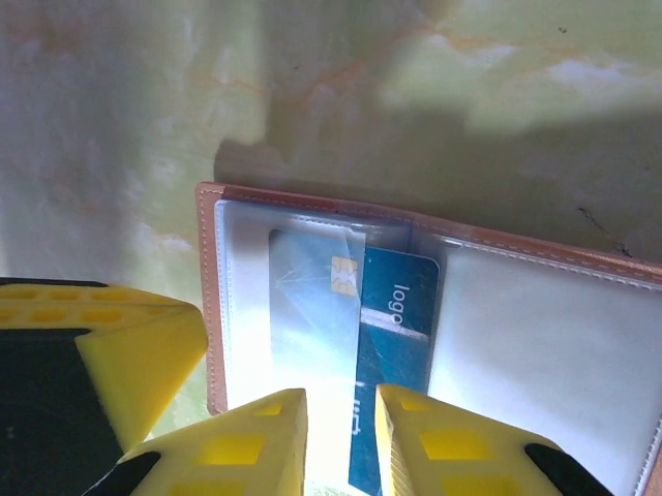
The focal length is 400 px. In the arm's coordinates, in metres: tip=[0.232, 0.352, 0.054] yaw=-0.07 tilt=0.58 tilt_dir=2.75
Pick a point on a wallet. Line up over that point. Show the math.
Wallet: pixel (545, 346)
Where the gripper would land: (389, 355)
Error right in the image ≈ 0.038 m
Error up in the image ≈ 0.013 m
Image right, in the arm's axes = (cos(yaw), sin(yaw)) = (cos(-0.07), sin(-0.07)) = (0.998, -0.070)
Image up, in the arm's axes = (-sin(yaw), cos(yaw)) = (0.070, 0.998)
Move = error right * image right + error up * image up = 0.038 * (0.998, -0.070) + 0.013 * (0.070, 0.998) = (0.039, 0.010) m
New position = tip + move = (0.232, 0.352) + (0.039, 0.010) = (0.271, 0.362) m
Distance to move = sqrt(0.039^2 + 0.010^2) = 0.040 m
Already lined up (within 0.02 m)? 0.040 >= 0.02, so no
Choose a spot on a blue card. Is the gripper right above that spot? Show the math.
Blue card: pixel (400, 281)
Where the gripper would land: (389, 355)
Error right in the image ≈ 0.002 m
Error up in the image ≈ 0.022 m
Image right, in the arm's axes = (cos(yaw), sin(yaw)) = (cos(-0.07), sin(-0.07)) = (0.998, -0.070)
Image up, in the arm's axes = (-sin(yaw), cos(yaw)) = (0.070, 0.998)
Move = error right * image right + error up * image up = 0.002 * (0.998, -0.070) + 0.022 * (0.070, 0.998) = (0.004, 0.022) m
New position = tip + move = (0.232, 0.352) + (0.004, 0.022) = (0.236, 0.374) m
Distance to move = sqrt(0.004^2 + 0.022^2) = 0.022 m
Lined up (within 0.02 m)? 0.022 >= 0.02, so no
